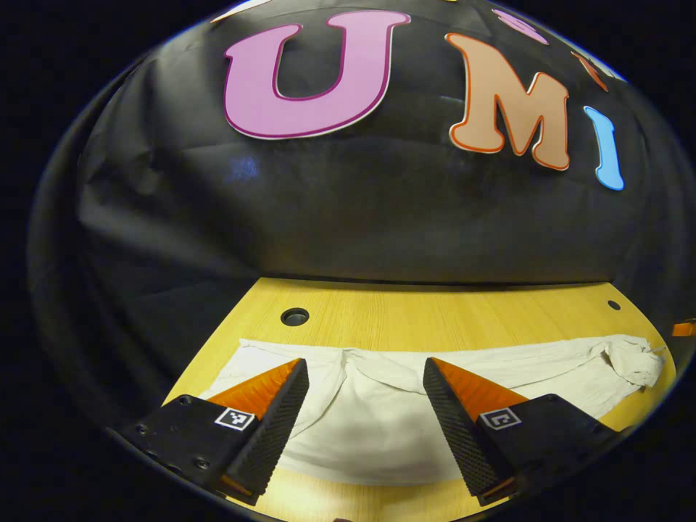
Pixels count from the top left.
depth of the surface at (279, 336): 34.3cm.
the surface at (478, 130) depth: 26.2cm.
the surface at (386, 425) range from camera: 18.9cm.
viewer distance to the surface at (173, 230): 39.5cm.
range to the surface at (245, 243): 42.6cm.
